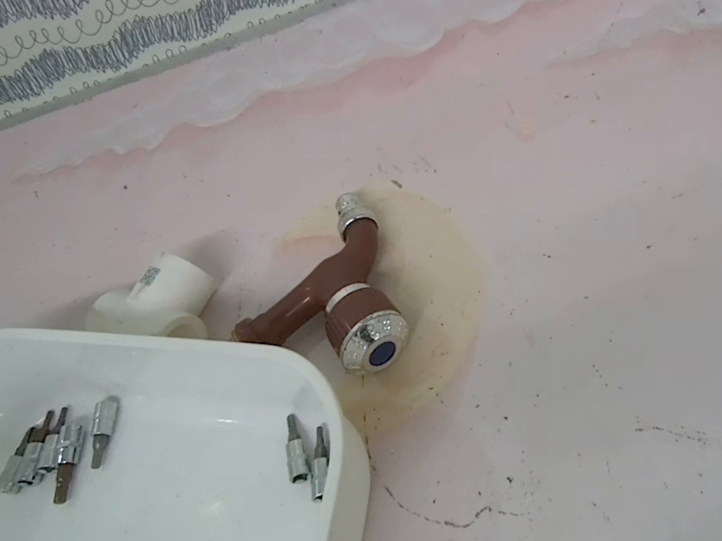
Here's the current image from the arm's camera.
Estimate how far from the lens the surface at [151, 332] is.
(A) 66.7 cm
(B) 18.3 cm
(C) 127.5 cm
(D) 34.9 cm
D
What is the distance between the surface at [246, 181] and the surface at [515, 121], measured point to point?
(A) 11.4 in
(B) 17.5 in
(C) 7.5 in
C
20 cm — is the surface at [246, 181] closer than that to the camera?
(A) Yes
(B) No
B
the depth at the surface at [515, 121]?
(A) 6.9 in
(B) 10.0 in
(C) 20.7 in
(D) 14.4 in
D
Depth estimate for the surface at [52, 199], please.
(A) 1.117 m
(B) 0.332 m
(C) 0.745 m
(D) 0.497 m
D
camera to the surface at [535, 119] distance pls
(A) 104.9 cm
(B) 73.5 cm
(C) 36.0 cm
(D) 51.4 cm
C
